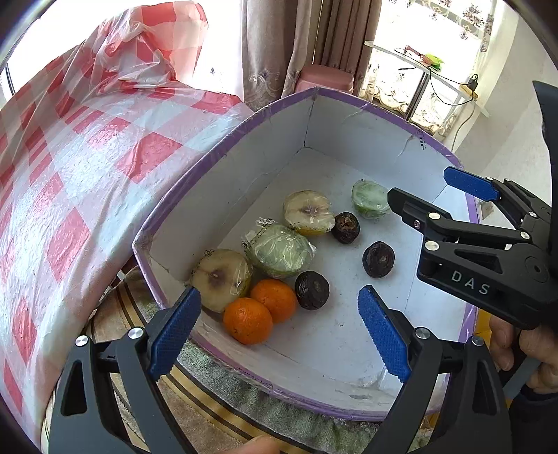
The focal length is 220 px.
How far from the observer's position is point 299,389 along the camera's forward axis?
10.5cm

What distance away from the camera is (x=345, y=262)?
0.247 metres

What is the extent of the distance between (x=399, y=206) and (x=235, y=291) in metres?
0.151

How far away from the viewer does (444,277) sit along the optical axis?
0.264ft

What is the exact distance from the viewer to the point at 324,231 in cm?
23.4

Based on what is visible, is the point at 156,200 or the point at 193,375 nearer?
the point at 193,375

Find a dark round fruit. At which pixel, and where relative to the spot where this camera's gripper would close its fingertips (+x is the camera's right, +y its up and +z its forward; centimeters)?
[312, 290], offset (3.1, -2.1, 7.0)

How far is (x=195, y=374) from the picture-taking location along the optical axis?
3.87 inches

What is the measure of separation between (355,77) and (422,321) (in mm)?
1454

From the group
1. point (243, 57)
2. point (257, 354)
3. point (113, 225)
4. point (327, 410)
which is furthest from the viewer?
point (243, 57)

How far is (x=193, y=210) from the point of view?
0.563 feet

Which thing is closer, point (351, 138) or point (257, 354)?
point (257, 354)

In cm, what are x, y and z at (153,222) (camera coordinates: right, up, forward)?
(-8.6, 0.6, 12.9)

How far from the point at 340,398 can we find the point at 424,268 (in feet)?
0.351

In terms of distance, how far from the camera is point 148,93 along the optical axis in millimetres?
234

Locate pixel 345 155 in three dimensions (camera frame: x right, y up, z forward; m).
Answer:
(0.105, 0.123, 0.320)

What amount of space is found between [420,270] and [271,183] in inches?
9.51

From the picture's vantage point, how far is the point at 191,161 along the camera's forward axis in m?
0.161
